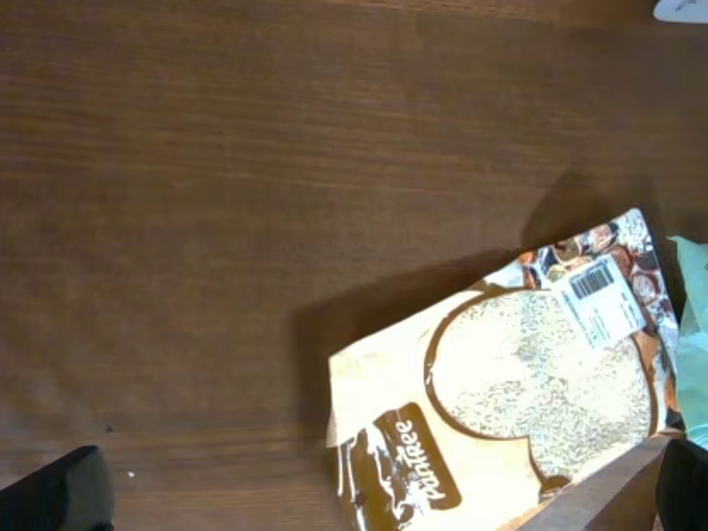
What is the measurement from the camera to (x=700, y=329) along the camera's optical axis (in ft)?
0.987

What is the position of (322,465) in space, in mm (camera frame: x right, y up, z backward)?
(-18, -119, -328)

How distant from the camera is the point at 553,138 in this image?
0.335 metres

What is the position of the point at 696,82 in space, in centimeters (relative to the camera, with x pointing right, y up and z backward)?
(22.1, 11.8, -34.2)

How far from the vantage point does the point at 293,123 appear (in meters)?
0.321

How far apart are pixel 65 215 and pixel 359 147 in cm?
16.7

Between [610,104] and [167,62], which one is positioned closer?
[167,62]

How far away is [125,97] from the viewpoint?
12.31 inches

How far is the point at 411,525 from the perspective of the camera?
310 millimetres

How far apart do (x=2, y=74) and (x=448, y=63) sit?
245 millimetres

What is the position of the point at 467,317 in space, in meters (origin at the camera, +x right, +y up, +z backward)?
(0.066, -0.030, -0.316)

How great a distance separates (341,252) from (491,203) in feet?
0.314

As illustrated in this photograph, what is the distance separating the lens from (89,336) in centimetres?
31.4

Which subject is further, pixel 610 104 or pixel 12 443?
pixel 610 104

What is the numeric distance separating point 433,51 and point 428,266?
12.7cm

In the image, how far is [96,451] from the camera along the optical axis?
92mm

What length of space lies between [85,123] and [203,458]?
0.651 feet

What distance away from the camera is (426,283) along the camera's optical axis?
330 millimetres

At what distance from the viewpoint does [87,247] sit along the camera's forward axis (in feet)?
1.027

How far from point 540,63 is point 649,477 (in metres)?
0.275

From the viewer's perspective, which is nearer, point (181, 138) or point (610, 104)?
point (181, 138)
